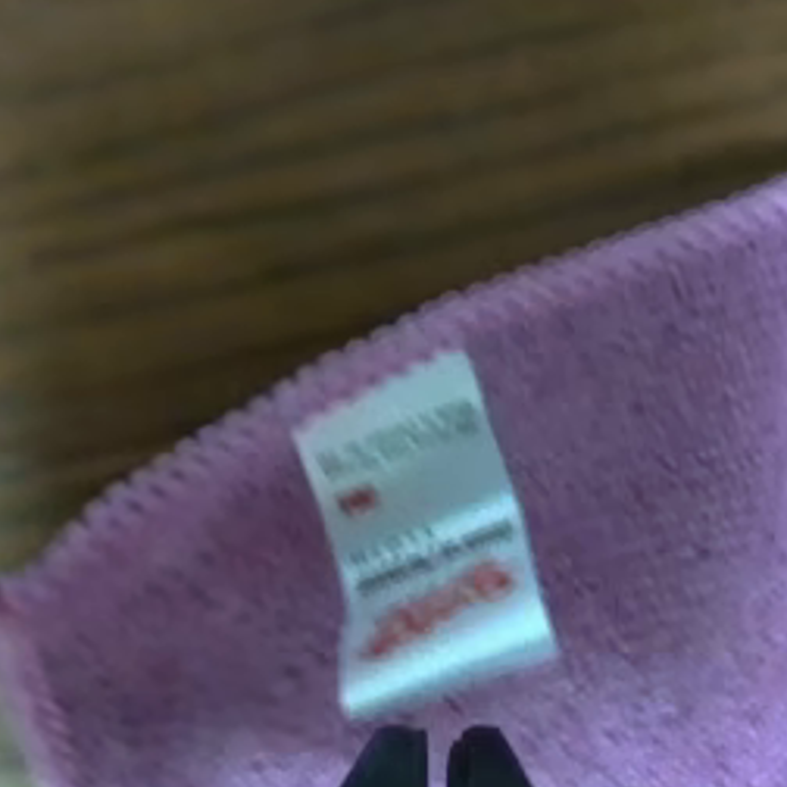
I'm about to grab the white tag seen at x=401, y=451. How wide is it (cm)?
Answer: 2.0 cm
Along the viewing direction, how far away is the white tag seen at x=401, y=451 (cm)?
Answer: 10.9 cm
